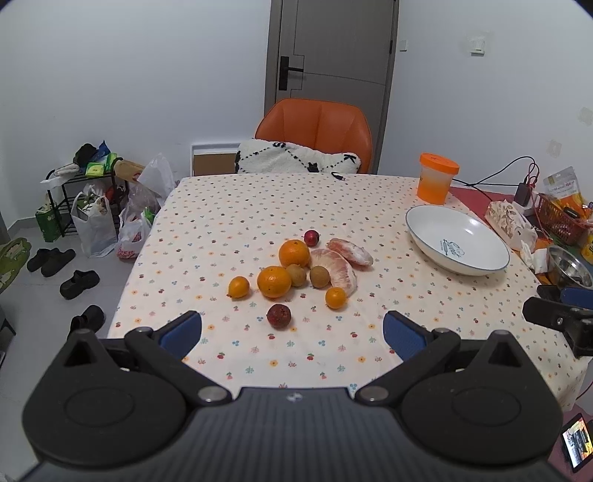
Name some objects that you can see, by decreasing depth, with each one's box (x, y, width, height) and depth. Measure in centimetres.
black shoe: [60, 270, 40, 30]; 117.5 cm
orange leather chair: [255, 98, 117, 76]; 105.8 cm
black shoe: [69, 305, 36, 31]; 100.6 cm
orange plastic container: [417, 153, 43, 52]; 55.8 cm
white oval bowl: [405, 205, 105, 71]; 45.1 cm
red cherry: [304, 230, 16, 17]; 40.8 cm
peeled pomelo segment: [326, 238, 48, 28]; 36.6 cm
orange fruit: [278, 239, 32, 29]; 35.4 cm
peeled pomelo segment: [310, 248, 47, 48]; 34.3 cm
orange fruit: [228, 276, 22, 22]; 31.1 cm
orange fruit: [257, 266, 35, 32]; 30.8 cm
orange fruit: [325, 287, 22, 22]; 30.6 cm

